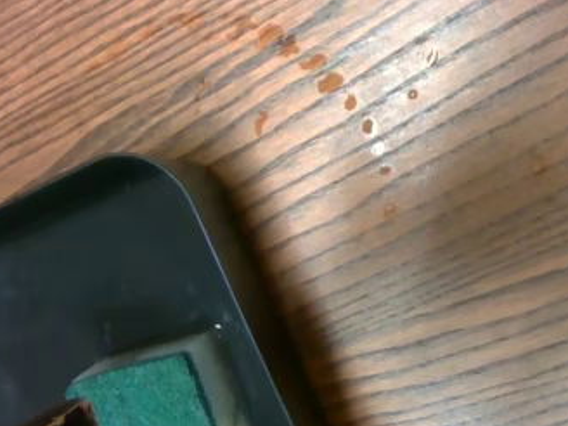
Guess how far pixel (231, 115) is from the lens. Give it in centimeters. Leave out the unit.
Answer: 22.2
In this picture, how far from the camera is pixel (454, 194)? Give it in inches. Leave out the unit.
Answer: 8.0
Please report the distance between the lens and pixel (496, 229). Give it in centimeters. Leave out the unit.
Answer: 20.0
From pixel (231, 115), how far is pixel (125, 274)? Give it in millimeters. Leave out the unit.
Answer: 82
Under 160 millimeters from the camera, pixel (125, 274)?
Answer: no
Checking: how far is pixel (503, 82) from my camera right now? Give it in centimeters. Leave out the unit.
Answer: 19.0
